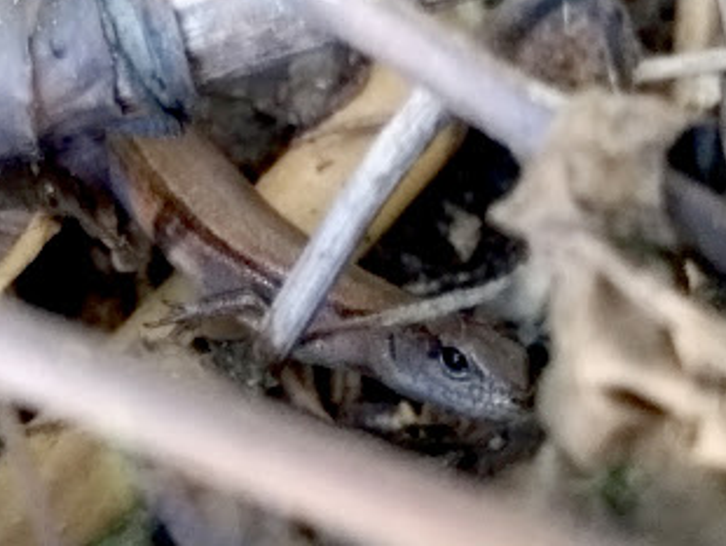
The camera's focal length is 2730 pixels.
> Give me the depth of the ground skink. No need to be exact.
23 cm
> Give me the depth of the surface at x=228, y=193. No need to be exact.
24 cm
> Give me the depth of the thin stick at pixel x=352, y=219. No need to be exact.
22 cm
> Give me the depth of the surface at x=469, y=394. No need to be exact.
23 cm
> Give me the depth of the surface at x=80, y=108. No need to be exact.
22 cm
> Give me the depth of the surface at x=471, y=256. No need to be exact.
25 cm
